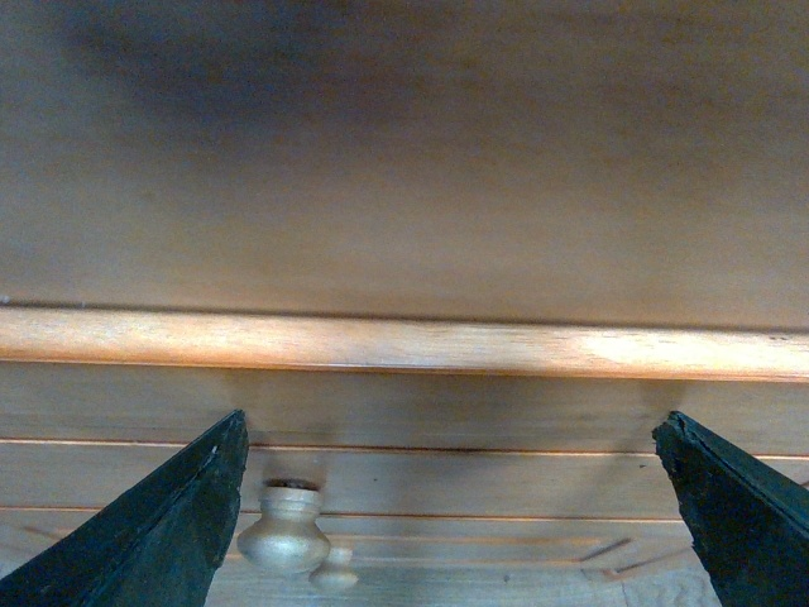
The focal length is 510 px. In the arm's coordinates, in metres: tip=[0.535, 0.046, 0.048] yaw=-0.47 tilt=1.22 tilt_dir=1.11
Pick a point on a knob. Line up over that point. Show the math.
Knob: at (283, 531)
Spot straight below the gripper: (445, 422)
Gap right in the picture: about -0.037 m
Gap up in the picture: about -0.012 m
Picture right, in the arm's axes = (cos(yaw), sin(yaw)) = (cos(-0.47), sin(-0.47)) = (0.892, -0.453)
Picture up, in the arm's axes = (-sin(yaw), cos(yaw)) = (0.453, 0.892)
Move = gap right * picture right + gap up * picture up = -0.037 * (0.892, -0.453) + (-0.012) * (0.453, 0.892) = (-0.038, 0.006) m
Goal = tip + move = (0.535, 0.046) + (-0.038, 0.006) = (0.497, 0.052) m
Length of the move = sqrt((-0.038)^2 + 0.006^2) = 0.038 m
Lined up before the move (within 0.02 m)? 0.038 >= 0.02, so no
